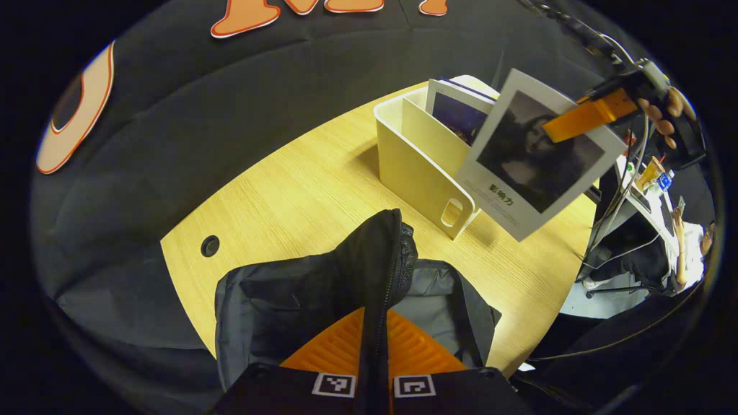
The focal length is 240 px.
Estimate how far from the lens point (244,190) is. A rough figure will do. 469mm.
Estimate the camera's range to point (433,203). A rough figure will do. 385mm.
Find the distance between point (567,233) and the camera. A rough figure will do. 414mm.
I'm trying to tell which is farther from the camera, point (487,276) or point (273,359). Point (487,276).
